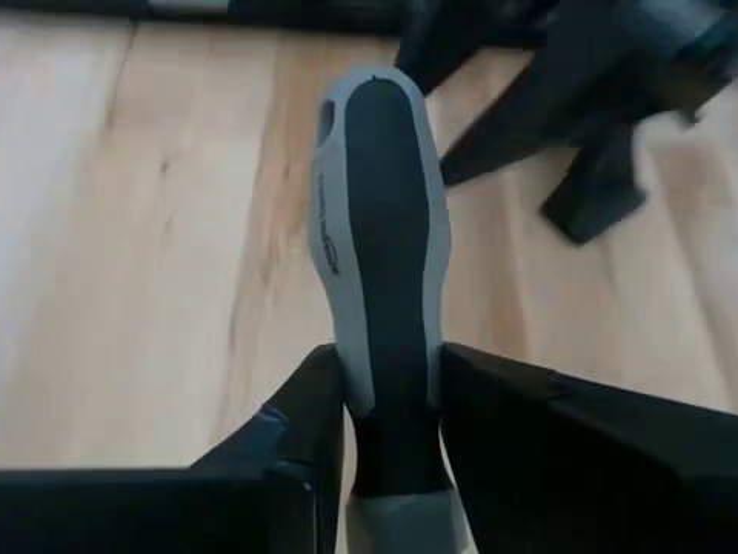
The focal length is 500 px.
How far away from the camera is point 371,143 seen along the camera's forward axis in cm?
9.3

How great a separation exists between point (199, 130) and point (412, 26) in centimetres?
15.3

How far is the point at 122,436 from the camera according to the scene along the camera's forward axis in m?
0.20

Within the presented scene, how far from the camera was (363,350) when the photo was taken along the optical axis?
93 mm

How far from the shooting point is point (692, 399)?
0.22m

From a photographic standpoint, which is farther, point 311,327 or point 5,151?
point 5,151

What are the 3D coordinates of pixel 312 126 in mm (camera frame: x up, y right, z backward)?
(87, -33, -290)

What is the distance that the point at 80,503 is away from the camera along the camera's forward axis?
0.04 meters

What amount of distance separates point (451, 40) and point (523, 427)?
0.527 ft

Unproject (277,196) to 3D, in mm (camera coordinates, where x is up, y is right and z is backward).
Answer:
(43, -49, -262)

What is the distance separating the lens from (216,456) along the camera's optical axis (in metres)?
0.06

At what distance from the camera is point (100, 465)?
19.0cm

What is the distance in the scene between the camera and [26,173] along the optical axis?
0.854 feet

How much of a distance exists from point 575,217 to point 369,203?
7.61 inches

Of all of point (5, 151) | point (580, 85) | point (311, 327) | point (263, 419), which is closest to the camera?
point (263, 419)

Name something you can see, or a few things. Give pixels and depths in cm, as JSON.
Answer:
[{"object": "grey-and-black-handled screwdriver", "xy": [378, 200], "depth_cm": 9.2}]

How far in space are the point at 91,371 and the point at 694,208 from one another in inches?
12.38

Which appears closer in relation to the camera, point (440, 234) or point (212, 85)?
point (440, 234)
